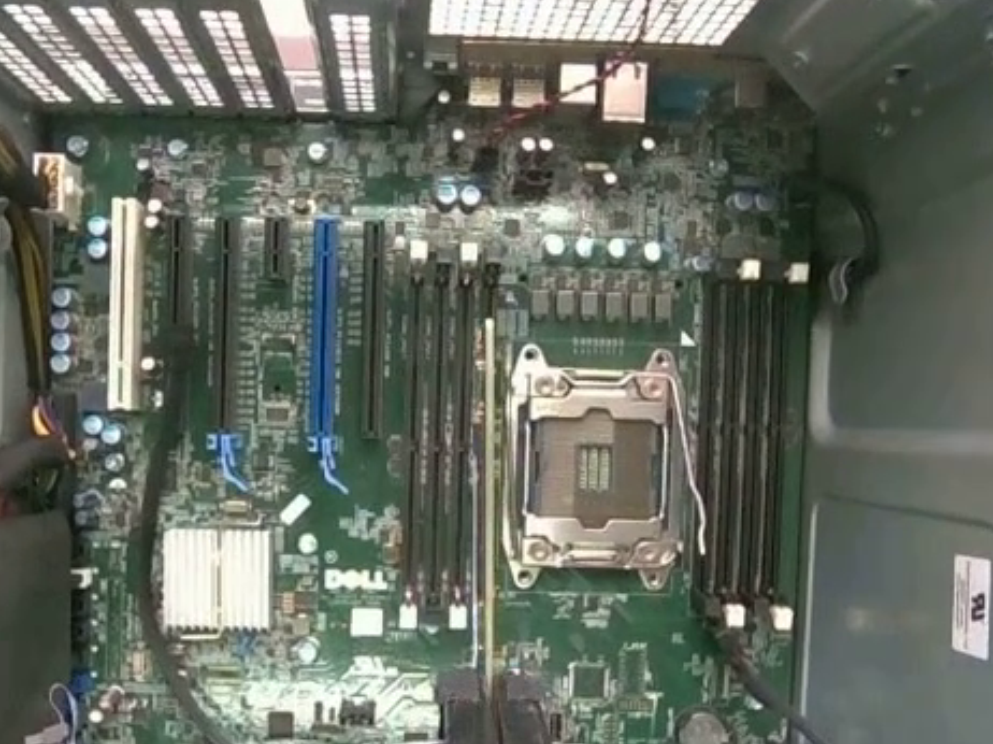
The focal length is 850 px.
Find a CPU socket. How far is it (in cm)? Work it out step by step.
Location: (589, 476)
Edges: (592, 567), (595, 370)
Apparent span = sqrt((595 - 592)**2 + (567 - 370)**2) = 197 px
Real span ~ 8.4 cm
Depth = focal length * real span / apparent span = 850 * 8.4 / 197 = 36.2 cm
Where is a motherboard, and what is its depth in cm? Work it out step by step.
Location: (557, 293)
Edges: (83, 444), (801, 437)
Apparent span = sqrt((801 - 83)**2 + (444 - 437)**2) = 718 px
Real span ~ 30.2 cm
Depth = focal length * real span / apparent span = 850 * 30.2 / 718 = 35.8 cm
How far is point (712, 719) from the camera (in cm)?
36.4
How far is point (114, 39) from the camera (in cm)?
28.0
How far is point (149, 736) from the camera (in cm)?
36.2
